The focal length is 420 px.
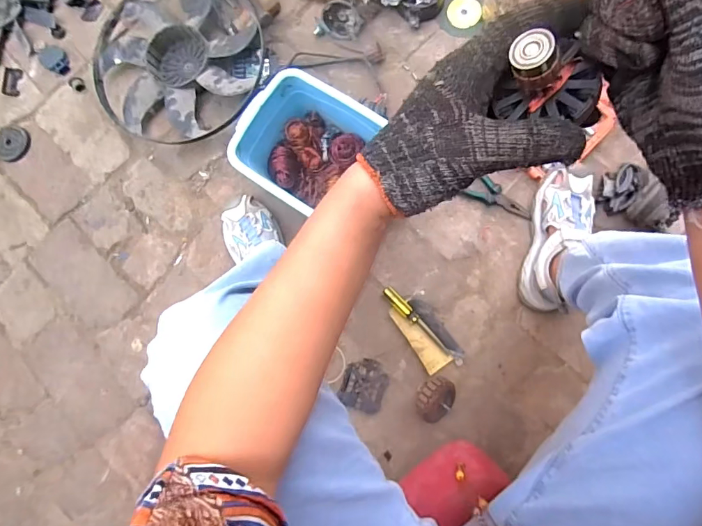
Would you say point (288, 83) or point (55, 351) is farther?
point (55, 351)

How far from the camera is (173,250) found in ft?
2.821

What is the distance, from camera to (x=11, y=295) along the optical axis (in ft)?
2.916

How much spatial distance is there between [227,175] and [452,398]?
2.001 ft

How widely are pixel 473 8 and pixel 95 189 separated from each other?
33.77 inches

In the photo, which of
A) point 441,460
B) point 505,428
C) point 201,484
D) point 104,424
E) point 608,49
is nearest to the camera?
point 608,49

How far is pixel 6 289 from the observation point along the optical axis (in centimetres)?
89.6

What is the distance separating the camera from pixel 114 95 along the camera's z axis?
0.895 m

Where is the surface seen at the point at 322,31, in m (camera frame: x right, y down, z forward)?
(-0.057, -0.469, 0.835)

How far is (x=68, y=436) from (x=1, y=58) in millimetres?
809

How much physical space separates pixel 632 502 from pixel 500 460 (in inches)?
17.46

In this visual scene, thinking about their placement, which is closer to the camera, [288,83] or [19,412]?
[288,83]

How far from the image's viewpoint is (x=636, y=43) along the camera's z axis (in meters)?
0.180

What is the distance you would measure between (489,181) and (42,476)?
1.029 m

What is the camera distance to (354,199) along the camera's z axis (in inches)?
9.72

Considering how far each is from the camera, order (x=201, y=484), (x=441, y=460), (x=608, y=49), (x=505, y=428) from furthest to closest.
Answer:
1. (x=505, y=428)
2. (x=441, y=460)
3. (x=201, y=484)
4. (x=608, y=49)

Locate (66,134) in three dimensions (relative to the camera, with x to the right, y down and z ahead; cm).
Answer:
(-60.0, -27.4, 90.8)

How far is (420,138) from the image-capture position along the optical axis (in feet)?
0.734

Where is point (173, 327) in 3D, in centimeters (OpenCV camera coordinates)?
(-15.0, 5.4, 36.3)

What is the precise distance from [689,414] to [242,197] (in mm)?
738

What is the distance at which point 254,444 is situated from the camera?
258mm

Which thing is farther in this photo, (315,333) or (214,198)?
(214,198)

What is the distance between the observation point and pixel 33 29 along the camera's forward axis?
91.9 centimetres
